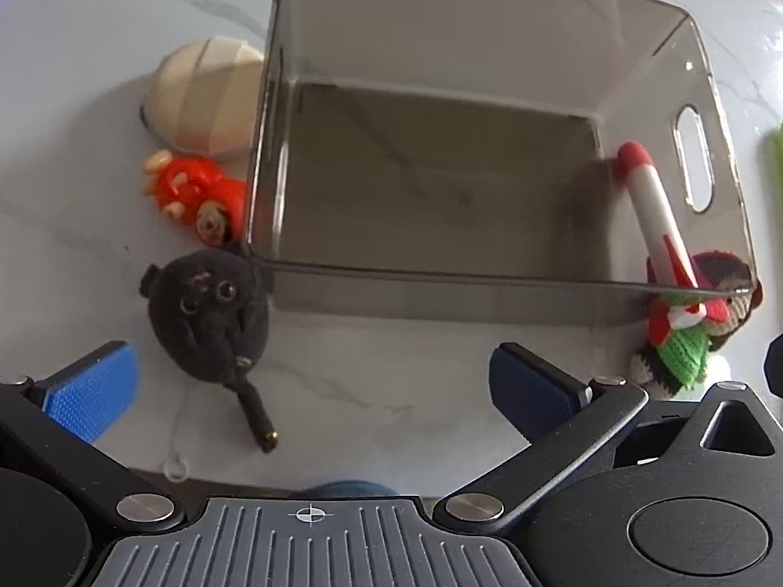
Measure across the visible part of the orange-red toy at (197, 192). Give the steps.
True size ≈ 4.8 cm
Edge pixels: (177, 223), (217, 163)
Size in the image = √((217 - 177)² + (223 - 163)²) = 72 px
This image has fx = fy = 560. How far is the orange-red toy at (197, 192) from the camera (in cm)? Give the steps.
Depth = focal length · true size / size in the image = 560 · 4.8 / 72 = 37.3 cm
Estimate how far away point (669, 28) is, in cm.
30.2
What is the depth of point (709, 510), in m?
0.055
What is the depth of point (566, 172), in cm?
41.3
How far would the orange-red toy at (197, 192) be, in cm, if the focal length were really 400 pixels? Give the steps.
Depth = focal length · true size / size in the image = 400 · 4.8 / 72 = 26.7 cm
